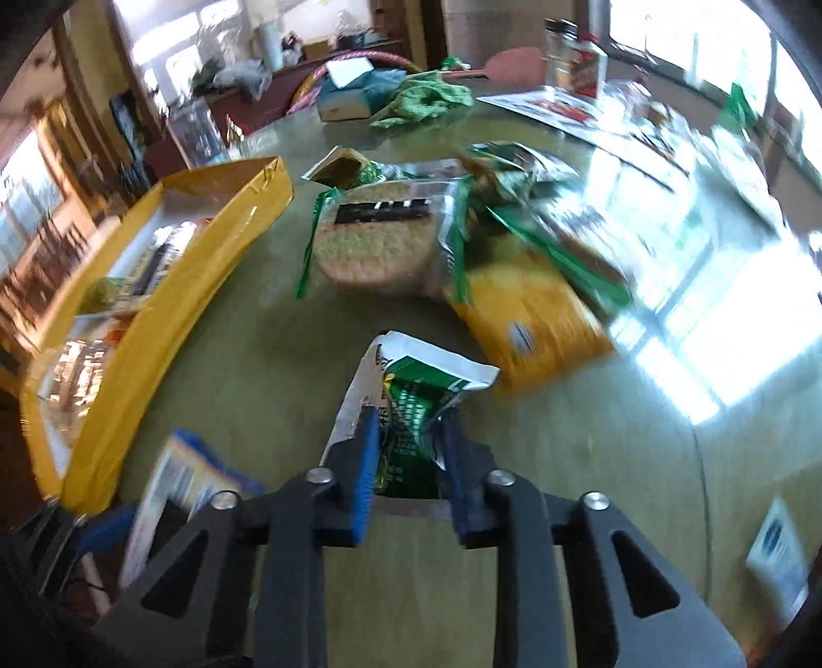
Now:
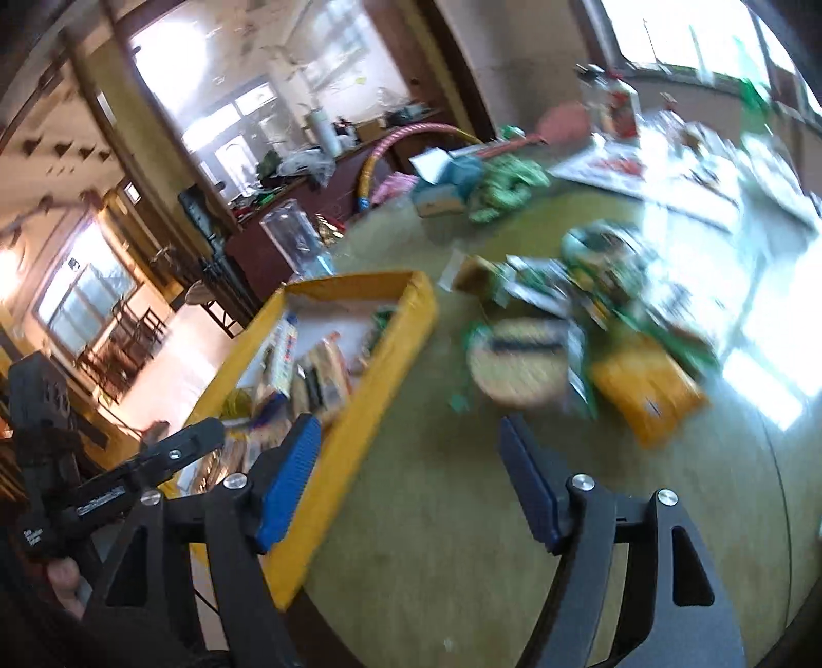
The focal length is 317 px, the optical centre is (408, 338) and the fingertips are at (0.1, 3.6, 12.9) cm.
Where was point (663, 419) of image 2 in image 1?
[536, 357]
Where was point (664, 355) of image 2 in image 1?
[553, 273]
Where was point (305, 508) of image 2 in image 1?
[102, 404]
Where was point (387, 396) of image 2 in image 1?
[211, 280]
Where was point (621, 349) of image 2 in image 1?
[496, 263]
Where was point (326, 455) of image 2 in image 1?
[123, 341]
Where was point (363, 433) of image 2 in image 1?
[174, 320]
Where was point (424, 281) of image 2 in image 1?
[280, 167]
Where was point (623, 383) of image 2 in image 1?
[484, 297]
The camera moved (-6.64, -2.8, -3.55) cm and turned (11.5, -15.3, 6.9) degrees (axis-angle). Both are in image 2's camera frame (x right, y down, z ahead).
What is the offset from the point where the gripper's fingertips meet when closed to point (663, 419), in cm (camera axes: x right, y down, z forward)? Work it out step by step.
Same point in image 1: (536, 357)
Lens distortion: too large to triangulate
Depth: about 13.8 cm
Right of the camera: about 15.2 cm
Down from the camera: about 4.8 cm
Offset = (right, down, depth) - fingertips = (15.2, 4.8, 13.8) - (0.1, 3.6, 12.9) = (15.1, 1.2, 0.9) cm
Would the fingertips close on that exact spot? no
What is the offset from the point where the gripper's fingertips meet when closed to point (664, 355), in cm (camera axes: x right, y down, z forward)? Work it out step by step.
Same point in image 1: (553, 273)
Lens distortion: too large to triangulate
Depth: about 15.6 cm
Right of the camera: about 16.7 cm
Down from the camera: about 1.1 cm
Offset = (right, down, depth) - fingertips = (16.7, 1.1, 15.6) - (0.1, 3.6, 12.9) = (16.6, -2.5, 2.7) cm
Would the fingertips close on that exact spot? no
